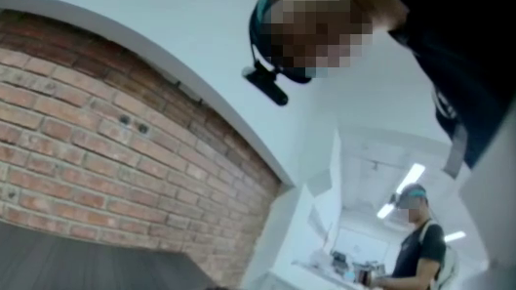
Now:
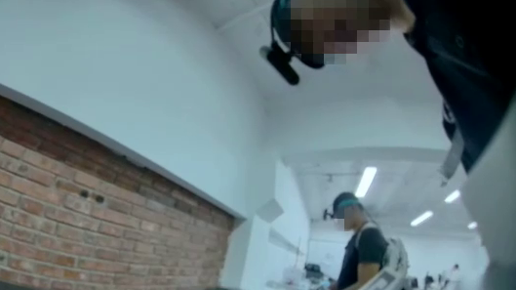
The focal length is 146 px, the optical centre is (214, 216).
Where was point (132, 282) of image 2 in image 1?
[168, 235]
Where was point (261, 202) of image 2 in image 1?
[315, 170]
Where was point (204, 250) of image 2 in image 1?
[246, 212]
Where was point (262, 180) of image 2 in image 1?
[318, 146]
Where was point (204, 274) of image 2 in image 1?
[241, 239]
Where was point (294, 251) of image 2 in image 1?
[323, 236]
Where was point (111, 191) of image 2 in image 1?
[158, 122]
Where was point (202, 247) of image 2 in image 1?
[245, 209]
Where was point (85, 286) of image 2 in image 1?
[113, 234]
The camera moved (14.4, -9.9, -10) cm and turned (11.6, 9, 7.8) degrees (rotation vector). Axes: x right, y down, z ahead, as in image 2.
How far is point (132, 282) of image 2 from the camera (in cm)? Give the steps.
In image 1: (168, 235)
Lens distortion: too large to triangulate
Estimated depth: about 65.1 cm
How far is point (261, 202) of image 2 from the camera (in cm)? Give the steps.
In image 1: (315, 170)
Lens distortion: too large to triangulate
Estimated depth: about 119.1 cm
